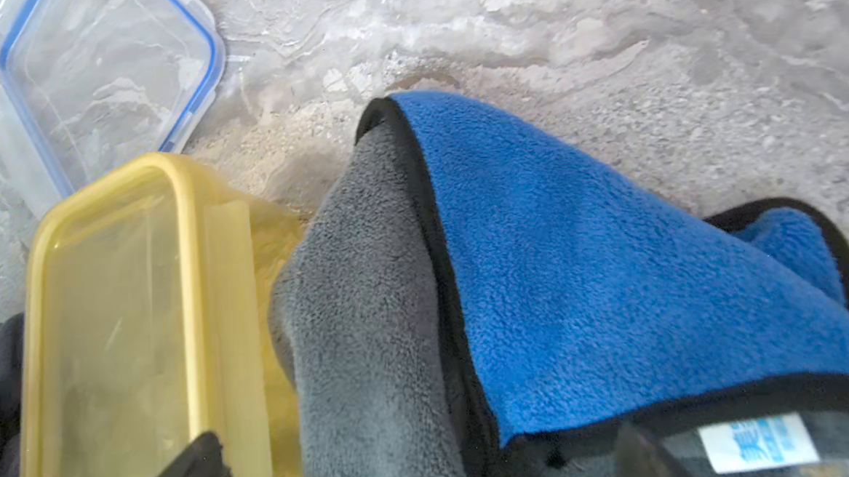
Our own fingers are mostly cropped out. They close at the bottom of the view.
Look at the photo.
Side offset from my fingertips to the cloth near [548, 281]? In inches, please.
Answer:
right 1.6 in
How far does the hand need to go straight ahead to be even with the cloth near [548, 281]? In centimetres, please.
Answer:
roughly 7.5 cm
